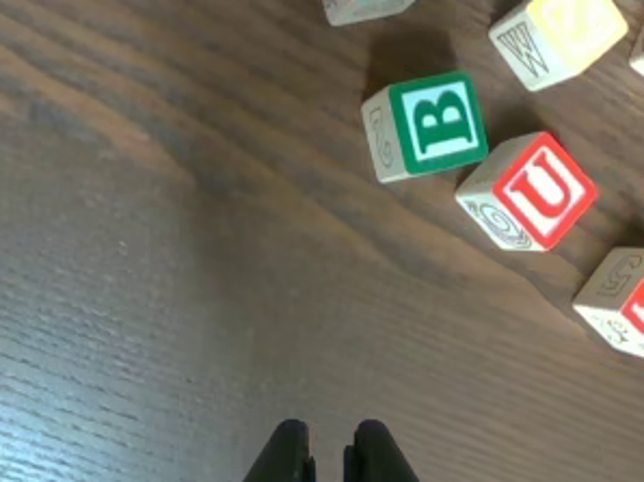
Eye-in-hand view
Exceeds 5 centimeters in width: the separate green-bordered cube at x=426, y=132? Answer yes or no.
no
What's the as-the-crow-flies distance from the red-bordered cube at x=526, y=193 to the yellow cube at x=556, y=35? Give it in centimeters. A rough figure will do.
approx. 6 centimeters
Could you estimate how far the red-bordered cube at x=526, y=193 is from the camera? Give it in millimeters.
approx. 236 millimeters
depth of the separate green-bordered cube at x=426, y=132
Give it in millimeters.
approx. 229 millimeters
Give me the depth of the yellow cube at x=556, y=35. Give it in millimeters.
approx. 242 millimeters
